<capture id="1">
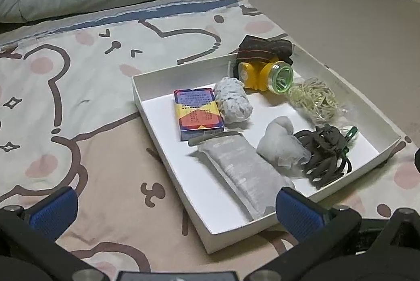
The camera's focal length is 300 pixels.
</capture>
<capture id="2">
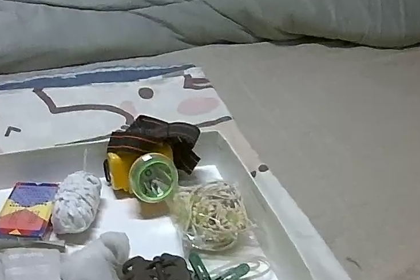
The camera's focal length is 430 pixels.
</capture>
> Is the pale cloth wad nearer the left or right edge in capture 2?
left
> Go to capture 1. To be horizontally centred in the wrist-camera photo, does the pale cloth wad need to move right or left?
left
